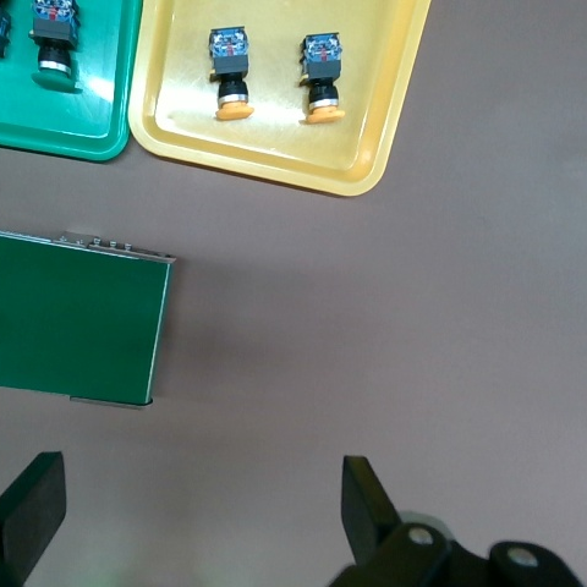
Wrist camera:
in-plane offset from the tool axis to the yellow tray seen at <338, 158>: Right by 12.1cm, up by 16.6cm
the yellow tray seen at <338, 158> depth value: 51.0cm
